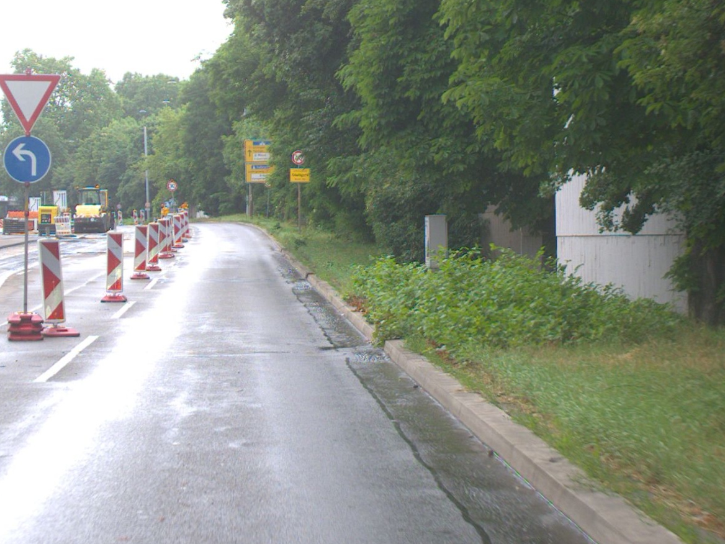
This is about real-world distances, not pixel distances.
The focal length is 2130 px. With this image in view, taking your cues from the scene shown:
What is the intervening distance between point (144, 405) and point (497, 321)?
5.28 metres

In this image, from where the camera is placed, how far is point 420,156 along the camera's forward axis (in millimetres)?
42452

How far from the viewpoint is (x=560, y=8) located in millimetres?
24698

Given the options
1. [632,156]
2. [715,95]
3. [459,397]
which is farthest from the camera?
[632,156]

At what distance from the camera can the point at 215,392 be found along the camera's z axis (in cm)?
1850

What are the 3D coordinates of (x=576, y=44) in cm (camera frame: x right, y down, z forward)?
(258, -273, 2577)

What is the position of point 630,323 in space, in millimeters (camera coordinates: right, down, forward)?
(2763, 522, 22048)

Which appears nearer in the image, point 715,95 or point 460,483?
point 460,483

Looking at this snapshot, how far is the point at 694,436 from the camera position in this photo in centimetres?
1199

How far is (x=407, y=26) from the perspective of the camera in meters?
40.3

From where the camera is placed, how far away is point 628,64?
24.0 meters

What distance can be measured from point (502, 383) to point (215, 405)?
7.68 ft

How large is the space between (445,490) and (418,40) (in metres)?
28.7

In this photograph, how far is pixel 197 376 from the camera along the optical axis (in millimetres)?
19961

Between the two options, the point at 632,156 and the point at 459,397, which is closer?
the point at 459,397

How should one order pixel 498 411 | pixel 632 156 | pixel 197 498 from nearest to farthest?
1. pixel 197 498
2. pixel 498 411
3. pixel 632 156

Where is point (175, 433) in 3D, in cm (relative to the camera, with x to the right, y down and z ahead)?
(-131, 113, 1491)

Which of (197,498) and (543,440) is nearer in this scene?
(197,498)

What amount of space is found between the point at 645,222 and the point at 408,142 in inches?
405

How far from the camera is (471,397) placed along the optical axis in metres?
16.7

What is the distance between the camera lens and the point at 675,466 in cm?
1113

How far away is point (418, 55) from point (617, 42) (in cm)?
1635

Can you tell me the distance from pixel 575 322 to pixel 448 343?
141cm
